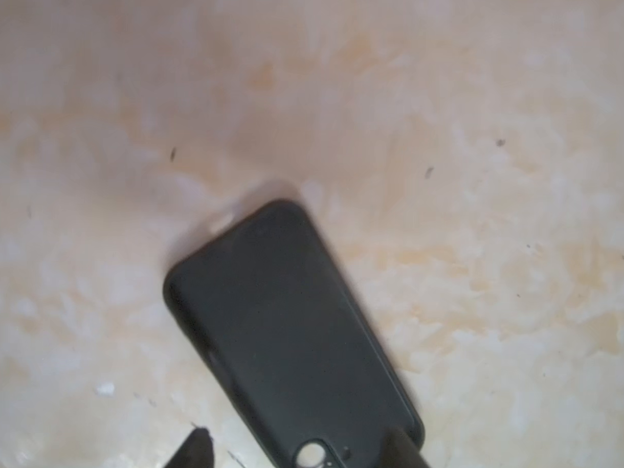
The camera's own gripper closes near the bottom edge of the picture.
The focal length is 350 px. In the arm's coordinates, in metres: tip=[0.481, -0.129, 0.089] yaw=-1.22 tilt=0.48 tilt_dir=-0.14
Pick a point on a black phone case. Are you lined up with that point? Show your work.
Black phone case: pixel (291, 342)
Going straight down, the gripper lands at: (255, 359)
Error right in the picture ≈ 0.017 m
Error up in the picture ≈ 0.006 m
Picture right, in the arm's axes = (cos(yaw), sin(yaw)) = (cos(-1.22), sin(-1.22)) = (0.344, -0.939)
Picture up, in the arm's axes = (-sin(yaw), cos(yaw)) = (0.939, 0.344)
Move = error right · picture right + error up · picture up = 0.017 · (0.344, -0.939) + 0.006 · (0.939, 0.344) = (0.011, -0.014) m
Goal = tip + move = (0.481, -0.129) + (0.011, -0.014) = (0.492, -0.143) m
Length of the move = √(0.011² + (-0.014)²) = 0.018 m
Lined up (within 0.02 m)? 0.018 < 0.02, so yes
